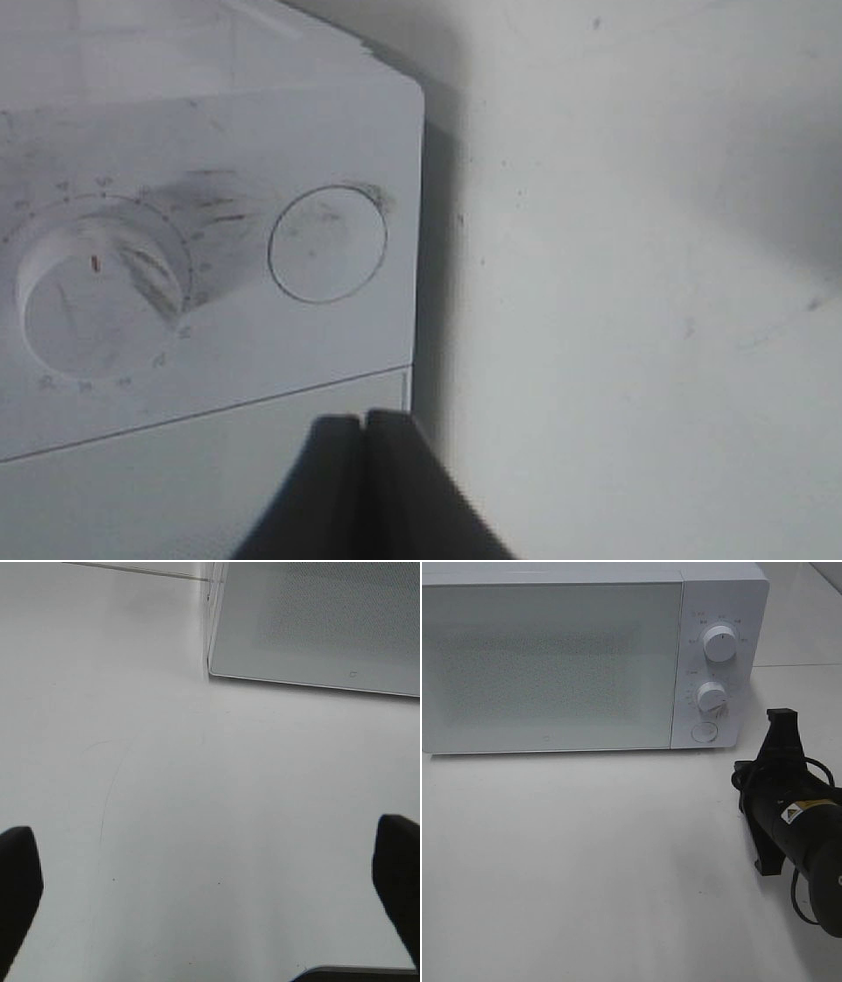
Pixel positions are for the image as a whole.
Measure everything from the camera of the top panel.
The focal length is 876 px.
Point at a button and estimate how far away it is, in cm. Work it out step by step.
Pixel: (332, 241)
Edge pixels: (327, 185), (327, 304)
Size in pixels = 304 - 185 = 119 px
Physical size ≈ 3.5 cm
Distance from the camera = focal length * physical size / size in pixels = 876 * 3.5 / 119 = 25.8 cm
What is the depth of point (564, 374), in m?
0.23
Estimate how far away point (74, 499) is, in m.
0.24
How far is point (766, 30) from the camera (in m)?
0.15
